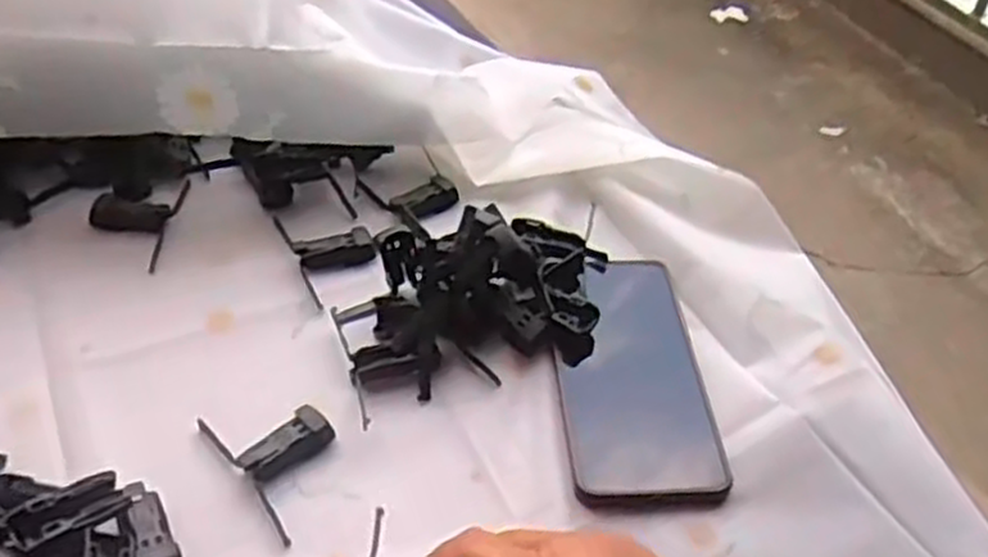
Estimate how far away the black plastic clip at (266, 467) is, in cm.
45.3
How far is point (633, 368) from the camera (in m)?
0.494
